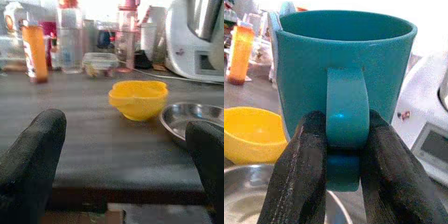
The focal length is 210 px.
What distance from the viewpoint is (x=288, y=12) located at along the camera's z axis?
0.487ft

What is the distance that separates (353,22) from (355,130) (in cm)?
11.4

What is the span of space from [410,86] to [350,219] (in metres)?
0.391

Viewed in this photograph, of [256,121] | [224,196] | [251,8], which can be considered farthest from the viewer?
[251,8]

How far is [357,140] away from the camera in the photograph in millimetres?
75

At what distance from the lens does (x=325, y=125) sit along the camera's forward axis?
0.078 meters

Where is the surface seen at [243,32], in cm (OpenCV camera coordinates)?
(-23.6, -20.5, 50.7)

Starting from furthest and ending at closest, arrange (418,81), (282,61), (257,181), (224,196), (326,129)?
(418,81) → (257,181) → (224,196) → (282,61) → (326,129)

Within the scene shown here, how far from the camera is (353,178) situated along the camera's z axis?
0.082m

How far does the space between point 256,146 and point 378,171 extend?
0.217 meters

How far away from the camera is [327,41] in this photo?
87mm

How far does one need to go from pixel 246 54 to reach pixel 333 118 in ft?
1.790

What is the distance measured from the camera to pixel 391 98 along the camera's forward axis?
123mm

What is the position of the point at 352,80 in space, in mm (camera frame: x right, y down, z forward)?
(7, -13, 85)

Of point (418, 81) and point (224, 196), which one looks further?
point (418, 81)

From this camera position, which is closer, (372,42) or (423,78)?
(372,42)

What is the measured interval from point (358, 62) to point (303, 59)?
0.025 meters

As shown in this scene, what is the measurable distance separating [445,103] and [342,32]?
411 mm

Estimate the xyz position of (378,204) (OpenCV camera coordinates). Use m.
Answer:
(0.013, 0.029, 0.066)

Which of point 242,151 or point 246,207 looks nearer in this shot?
point 246,207

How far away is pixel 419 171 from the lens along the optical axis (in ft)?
0.207

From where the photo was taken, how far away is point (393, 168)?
63mm

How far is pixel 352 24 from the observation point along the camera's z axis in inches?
6.28
